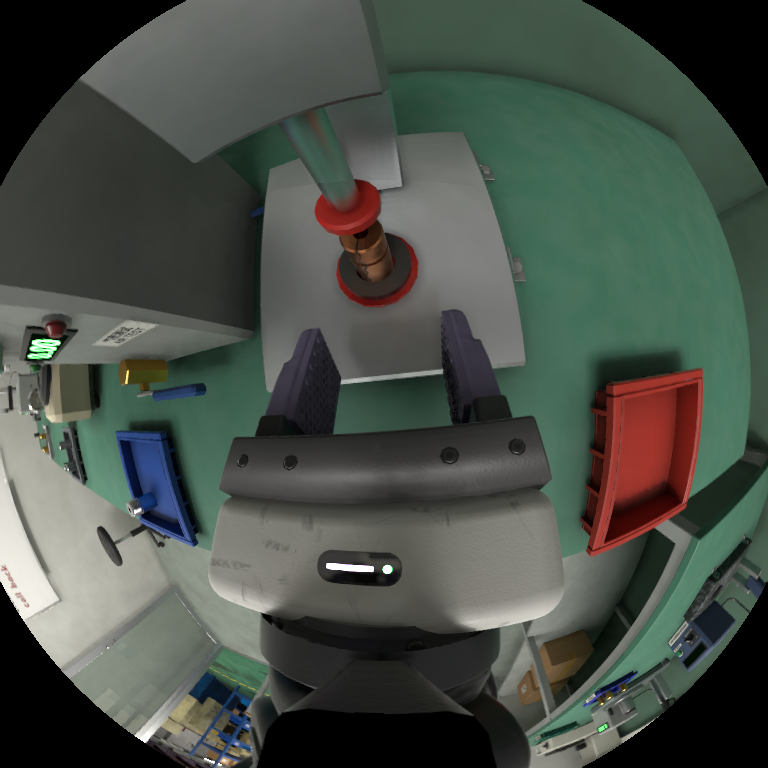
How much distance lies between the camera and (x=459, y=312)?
108mm

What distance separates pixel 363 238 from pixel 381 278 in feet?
0.146

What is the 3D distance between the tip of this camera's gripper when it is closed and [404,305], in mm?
57

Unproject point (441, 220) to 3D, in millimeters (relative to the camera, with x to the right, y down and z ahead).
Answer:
(43, -123, 165)

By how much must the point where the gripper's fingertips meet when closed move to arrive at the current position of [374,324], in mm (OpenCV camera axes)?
(-7, -23, 46)

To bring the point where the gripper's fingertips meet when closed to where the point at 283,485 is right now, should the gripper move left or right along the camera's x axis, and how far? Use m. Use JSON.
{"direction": "left", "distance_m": 0.028}

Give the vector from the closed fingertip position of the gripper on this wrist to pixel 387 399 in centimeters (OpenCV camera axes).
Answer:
(0.2, 3.1, 7.5)

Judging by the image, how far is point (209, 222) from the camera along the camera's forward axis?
0.143 m

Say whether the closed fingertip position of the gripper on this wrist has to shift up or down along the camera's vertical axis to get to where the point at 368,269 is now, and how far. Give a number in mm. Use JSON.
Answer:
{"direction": "up", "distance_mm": 51}

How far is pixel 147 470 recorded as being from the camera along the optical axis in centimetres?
25.6

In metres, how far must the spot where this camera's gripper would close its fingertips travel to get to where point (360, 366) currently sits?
0.052

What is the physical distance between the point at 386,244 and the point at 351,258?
2.2cm

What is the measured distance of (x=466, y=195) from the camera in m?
0.161

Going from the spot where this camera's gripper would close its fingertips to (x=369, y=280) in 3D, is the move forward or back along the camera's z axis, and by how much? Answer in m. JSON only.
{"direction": "forward", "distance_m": 0.037}

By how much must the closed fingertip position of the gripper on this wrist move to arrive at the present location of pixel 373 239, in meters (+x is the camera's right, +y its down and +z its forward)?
(-0.006, -0.057, -0.009)

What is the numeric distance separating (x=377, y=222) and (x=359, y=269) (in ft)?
0.117

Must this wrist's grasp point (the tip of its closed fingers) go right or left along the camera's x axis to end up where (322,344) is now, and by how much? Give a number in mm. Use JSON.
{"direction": "left", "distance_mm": 30}

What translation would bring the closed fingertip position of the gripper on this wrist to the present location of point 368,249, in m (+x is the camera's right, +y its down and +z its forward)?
(-0.009, -0.051, -0.008)

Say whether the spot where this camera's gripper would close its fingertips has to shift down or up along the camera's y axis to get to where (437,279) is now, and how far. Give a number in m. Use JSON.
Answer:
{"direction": "up", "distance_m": 0.054}

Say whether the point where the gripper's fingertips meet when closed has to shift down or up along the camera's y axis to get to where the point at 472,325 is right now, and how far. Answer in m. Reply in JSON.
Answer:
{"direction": "up", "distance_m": 0.021}
